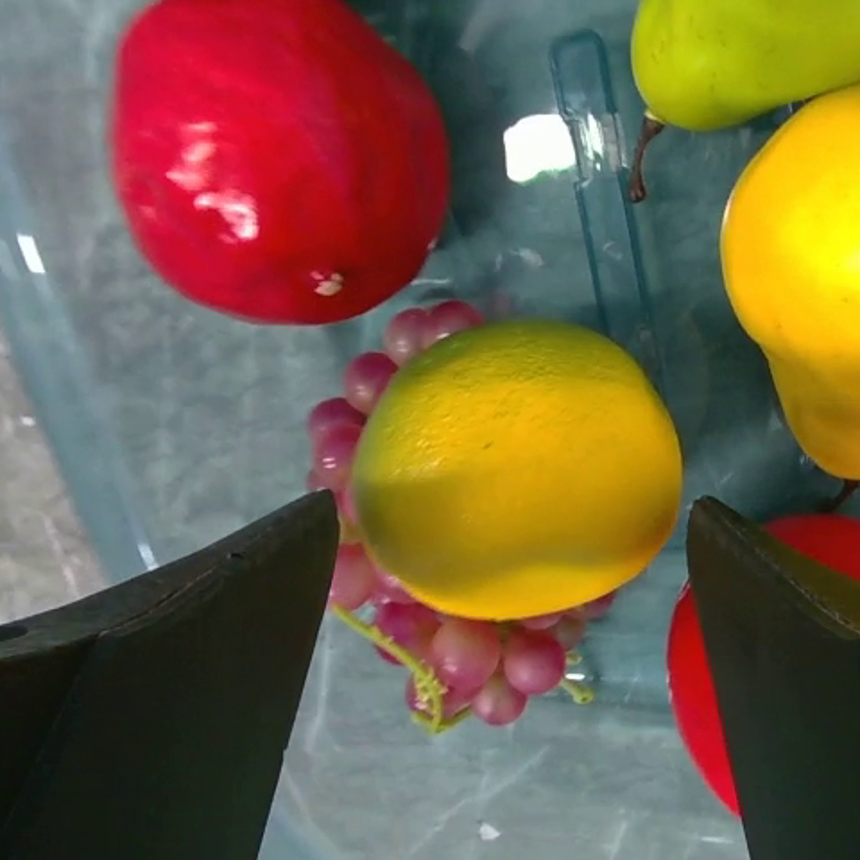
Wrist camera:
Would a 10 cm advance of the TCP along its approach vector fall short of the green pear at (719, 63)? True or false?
False
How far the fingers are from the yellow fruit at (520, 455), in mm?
19 mm
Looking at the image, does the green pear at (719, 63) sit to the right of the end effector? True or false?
True
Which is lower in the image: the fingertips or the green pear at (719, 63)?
The fingertips
